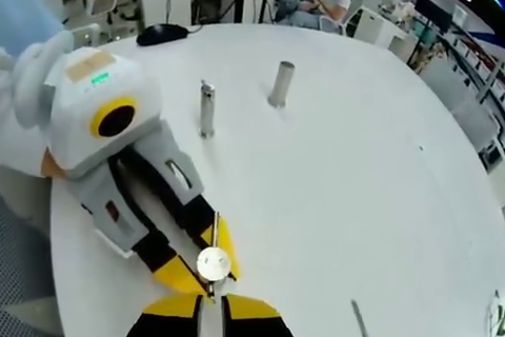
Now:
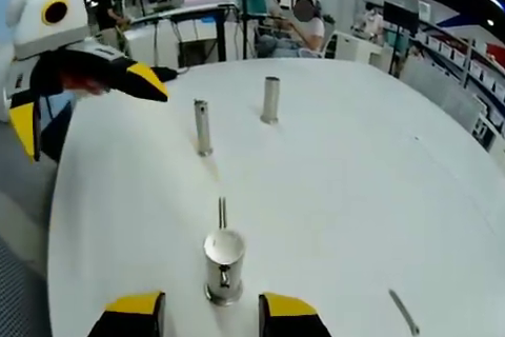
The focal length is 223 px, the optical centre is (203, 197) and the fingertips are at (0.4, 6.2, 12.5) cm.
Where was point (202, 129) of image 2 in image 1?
[206, 113]
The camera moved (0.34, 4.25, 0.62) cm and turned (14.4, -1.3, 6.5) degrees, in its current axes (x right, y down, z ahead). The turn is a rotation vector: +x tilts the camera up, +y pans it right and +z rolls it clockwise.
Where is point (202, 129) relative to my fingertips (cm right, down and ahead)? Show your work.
Match in image 1: (206, 113)
Lens distortion: small
Corrected for the turn = (206, 113) rotated by (-14.4, 1.3, -6.5) degrees = (205, 172)
Shift in y = 172 - 129 = 43 px
Pixels from centre = 172 - 197 = -25 px
Depth = (focal length · move down - pixels from centre · move ahead) / shift = (223 · 4.25 - (-25) · 0.62) / 43 = (947.75 - (-15.5)) / 43 = 963.25 / 43 = 22.4 cm
Right of the camera ≈ -0.1 cm
Down from the camera ≈ -7.1 cm
Offset = (right, down, depth) - fingertips = (-0.1, -7.1, 22.4) - (0.4, 6.2, 12.5) = (-0.5, -13.3, 9.9) cm
Between the fingers? no
